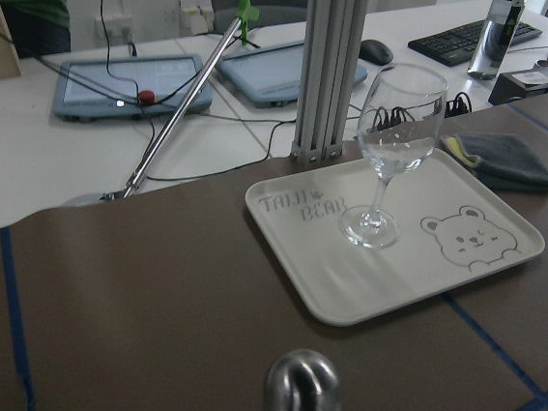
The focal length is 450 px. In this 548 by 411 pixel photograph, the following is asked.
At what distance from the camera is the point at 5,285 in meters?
0.443

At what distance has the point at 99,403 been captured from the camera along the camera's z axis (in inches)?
14.38

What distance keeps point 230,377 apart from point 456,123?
0.557 metres

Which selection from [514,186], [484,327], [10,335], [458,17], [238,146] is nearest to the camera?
[10,335]

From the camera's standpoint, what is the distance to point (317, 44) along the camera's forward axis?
0.510 metres

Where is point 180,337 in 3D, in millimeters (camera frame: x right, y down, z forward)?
(-87, 123, 415)

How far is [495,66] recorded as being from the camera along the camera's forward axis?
1068 mm

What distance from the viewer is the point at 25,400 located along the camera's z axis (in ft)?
1.187

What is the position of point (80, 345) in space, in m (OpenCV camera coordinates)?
(-0.174, 0.126, 0.402)

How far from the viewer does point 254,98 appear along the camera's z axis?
3.060 ft

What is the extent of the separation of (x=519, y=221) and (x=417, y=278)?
17.2 cm

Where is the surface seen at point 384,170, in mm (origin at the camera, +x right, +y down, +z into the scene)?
(110, -35, 451)

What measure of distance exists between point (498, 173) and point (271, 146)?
1.276 feet

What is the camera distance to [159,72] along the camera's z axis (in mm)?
991

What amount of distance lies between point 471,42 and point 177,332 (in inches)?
46.27

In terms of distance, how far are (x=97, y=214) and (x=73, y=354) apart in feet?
0.596

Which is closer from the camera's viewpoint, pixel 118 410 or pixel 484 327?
pixel 118 410

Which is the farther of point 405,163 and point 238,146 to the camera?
point 238,146

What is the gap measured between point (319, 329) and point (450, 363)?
0.406 ft

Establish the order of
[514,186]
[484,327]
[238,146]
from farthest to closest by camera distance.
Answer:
1. [238,146]
2. [514,186]
3. [484,327]

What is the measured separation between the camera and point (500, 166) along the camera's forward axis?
0.613 m

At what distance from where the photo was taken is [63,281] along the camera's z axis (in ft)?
1.483
